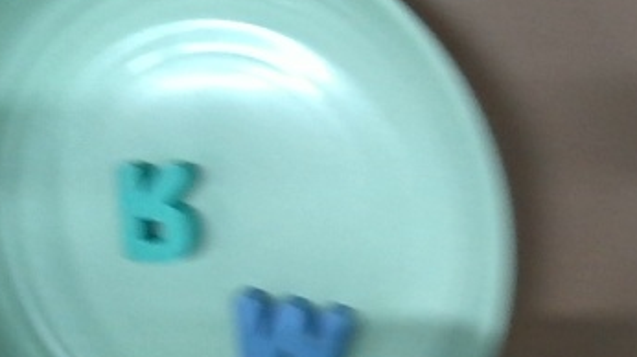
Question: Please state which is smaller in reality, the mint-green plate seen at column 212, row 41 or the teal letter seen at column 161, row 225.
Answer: teal letter

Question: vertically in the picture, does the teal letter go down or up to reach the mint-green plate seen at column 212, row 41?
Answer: up

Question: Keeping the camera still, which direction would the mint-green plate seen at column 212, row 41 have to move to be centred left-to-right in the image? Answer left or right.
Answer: right

